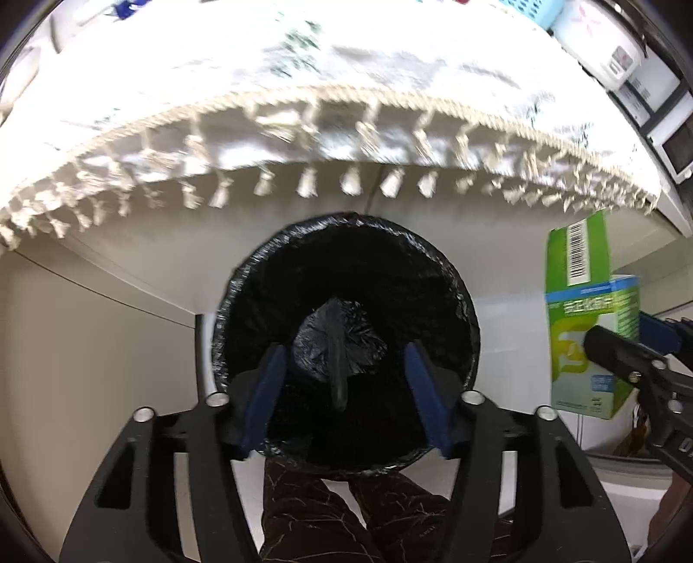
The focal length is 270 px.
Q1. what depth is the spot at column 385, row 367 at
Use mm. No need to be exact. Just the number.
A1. 458

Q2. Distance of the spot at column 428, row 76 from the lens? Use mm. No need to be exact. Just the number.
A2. 96

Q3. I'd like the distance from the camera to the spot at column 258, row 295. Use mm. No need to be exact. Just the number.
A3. 283

